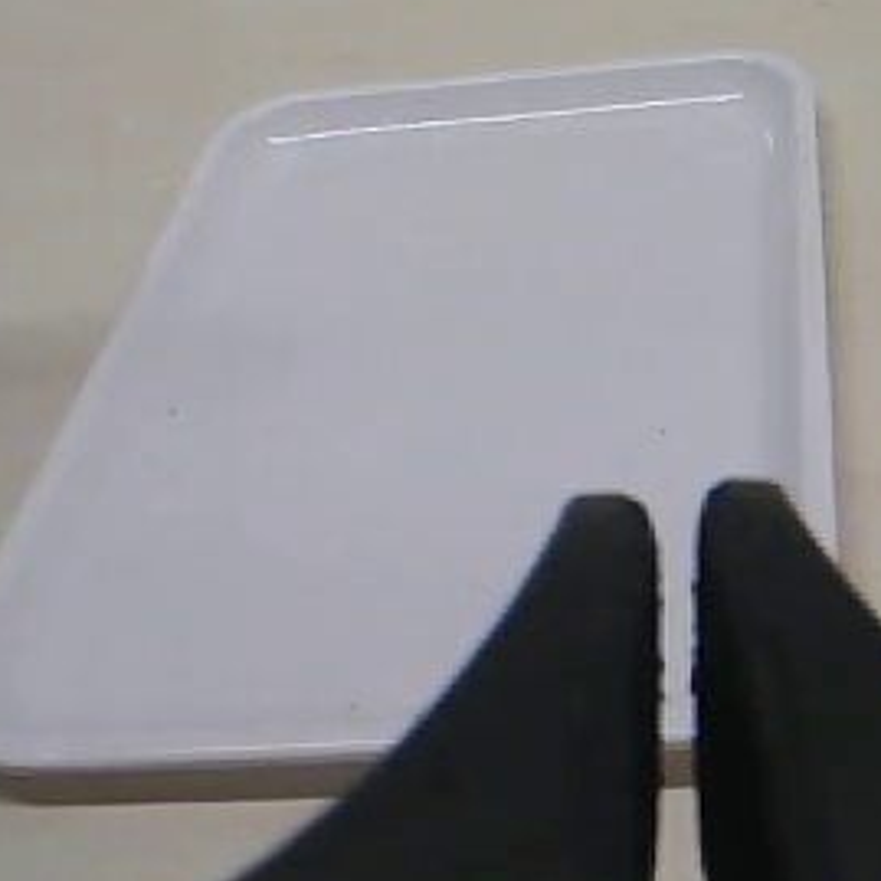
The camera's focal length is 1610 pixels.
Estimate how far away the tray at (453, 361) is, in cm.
41.4
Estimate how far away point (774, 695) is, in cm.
8.4
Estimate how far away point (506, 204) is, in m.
0.491
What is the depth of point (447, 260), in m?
0.472
